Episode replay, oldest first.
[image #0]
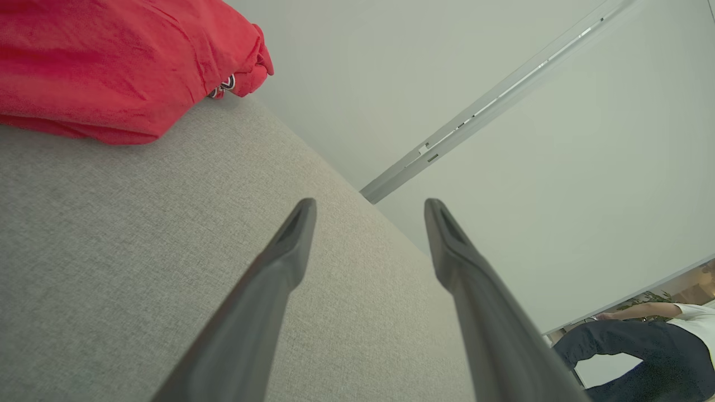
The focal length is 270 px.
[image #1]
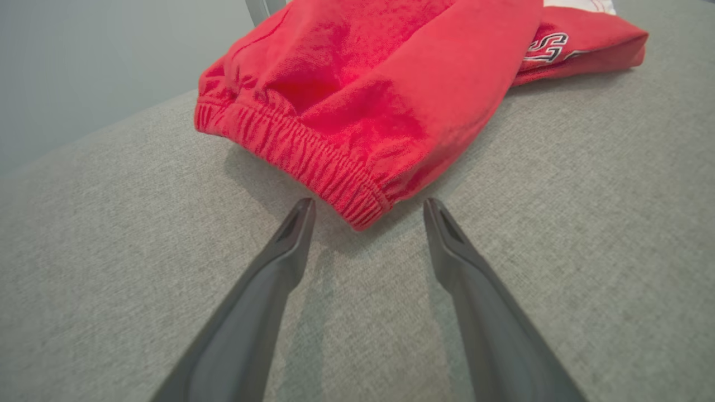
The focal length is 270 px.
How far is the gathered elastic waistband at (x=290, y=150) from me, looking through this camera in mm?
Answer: The depth is 104 mm.
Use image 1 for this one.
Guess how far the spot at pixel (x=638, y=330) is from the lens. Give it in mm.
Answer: Roughly 97 mm.
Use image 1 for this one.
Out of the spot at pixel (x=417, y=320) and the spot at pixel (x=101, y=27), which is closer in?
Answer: The spot at pixel (x=417, y=320) is nearer.
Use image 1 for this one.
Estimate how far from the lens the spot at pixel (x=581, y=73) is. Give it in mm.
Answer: The camera is 181 mm from the spot at pixel (x=581, y=73).
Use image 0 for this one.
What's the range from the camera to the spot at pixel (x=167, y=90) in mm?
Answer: Looks like 198 mm.
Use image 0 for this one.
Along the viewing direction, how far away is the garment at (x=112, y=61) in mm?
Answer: It's about 172 mm away.
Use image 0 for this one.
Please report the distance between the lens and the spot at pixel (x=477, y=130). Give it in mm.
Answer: Roughly 770 mm from the viewpoint.
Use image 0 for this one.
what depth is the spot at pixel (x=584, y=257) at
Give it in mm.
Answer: Looks like 1003 mm.
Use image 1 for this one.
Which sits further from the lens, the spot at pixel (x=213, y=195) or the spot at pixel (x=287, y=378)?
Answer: It would be the spot at pixel (x=213, y=195).
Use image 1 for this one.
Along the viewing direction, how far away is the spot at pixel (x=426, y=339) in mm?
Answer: Estimated at 101 mm.
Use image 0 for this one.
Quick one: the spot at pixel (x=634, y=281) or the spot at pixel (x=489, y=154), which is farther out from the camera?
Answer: The spot at pixel (x=634, y=281) is further away.
